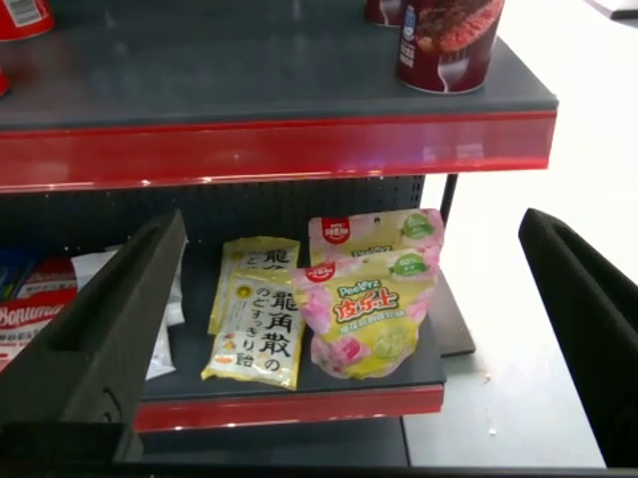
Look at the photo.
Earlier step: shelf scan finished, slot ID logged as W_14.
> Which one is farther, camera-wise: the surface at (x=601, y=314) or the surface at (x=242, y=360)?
That would be the surface at (x=242, y=360).
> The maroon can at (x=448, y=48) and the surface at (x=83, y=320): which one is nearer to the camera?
The closer one is the surface at (x=83, y=320).
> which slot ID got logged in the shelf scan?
Slot W_14
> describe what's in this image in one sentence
A gripper camera view of dark store-style shelves with red front edges, holding packaged snacks on the lower shelf and cup-like containers on the upper one.
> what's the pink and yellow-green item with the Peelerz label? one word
Bag
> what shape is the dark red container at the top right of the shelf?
It's roughly cylindrical.
